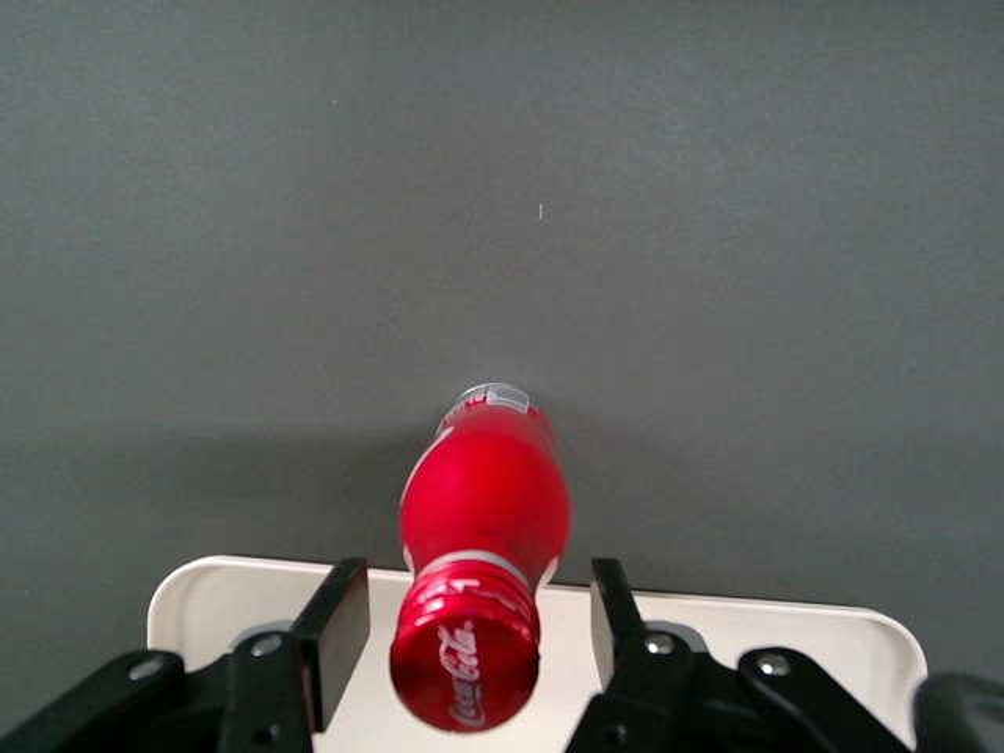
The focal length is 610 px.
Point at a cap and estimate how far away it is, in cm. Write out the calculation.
Pixel: (465, 659)
Edge pixels: (392, 646), (537, 646)
Size in pixels = 537 - 392 = 145 px
Actual size ≈ 2.5 cm
Distance from the camera = focal length · actual size / size in pixels = 610 · 2.5 / 145 = 10.5 cm
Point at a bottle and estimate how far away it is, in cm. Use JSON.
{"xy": [487, 510], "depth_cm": 14.7}
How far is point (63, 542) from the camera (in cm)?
28.4
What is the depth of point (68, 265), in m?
0.27
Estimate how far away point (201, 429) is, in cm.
27.8
